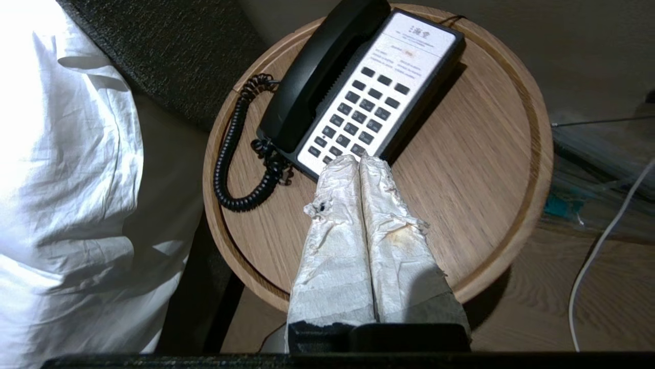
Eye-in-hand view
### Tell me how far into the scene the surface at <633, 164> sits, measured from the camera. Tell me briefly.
Its depth is about 0.610 meters.

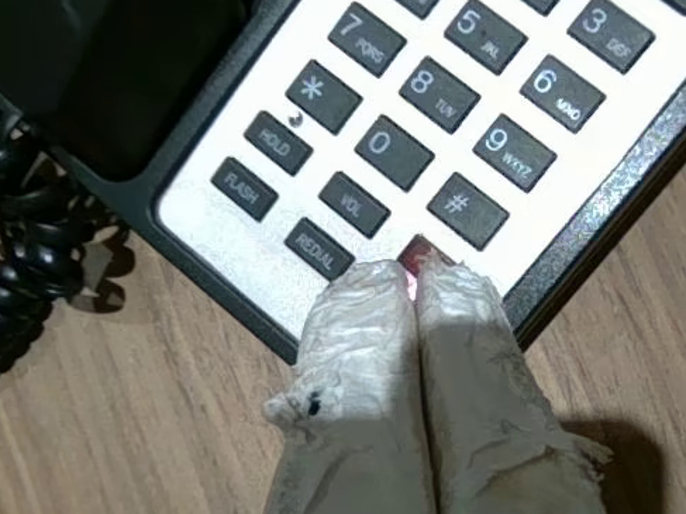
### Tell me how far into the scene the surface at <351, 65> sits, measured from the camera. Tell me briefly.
Its depth is about 0.201 meters.

